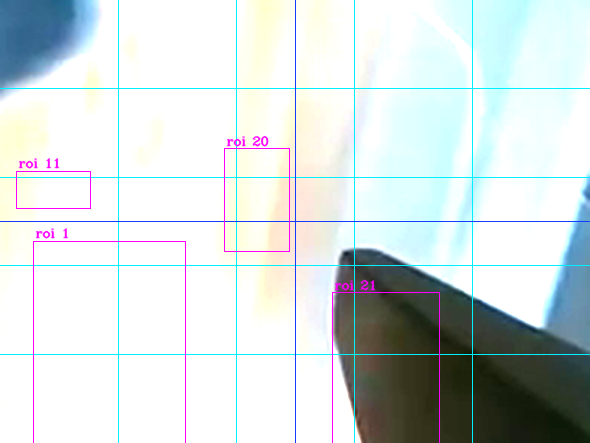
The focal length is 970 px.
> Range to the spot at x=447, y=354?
Estimated at 0.087 m.
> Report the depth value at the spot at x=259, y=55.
The spot at x=259, y=55 sits about 0.310 m away.
